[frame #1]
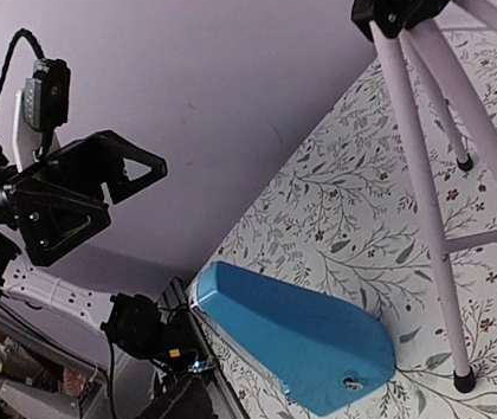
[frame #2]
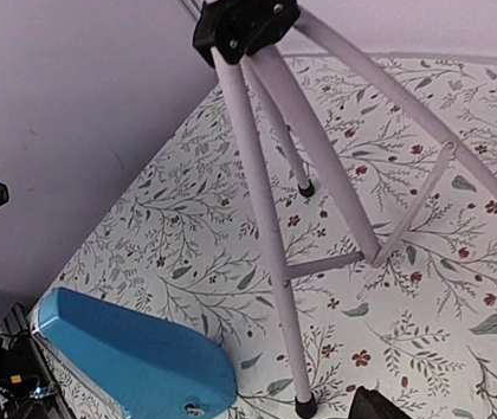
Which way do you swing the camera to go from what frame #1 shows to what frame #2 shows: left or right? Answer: right
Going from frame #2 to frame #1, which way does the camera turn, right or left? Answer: left
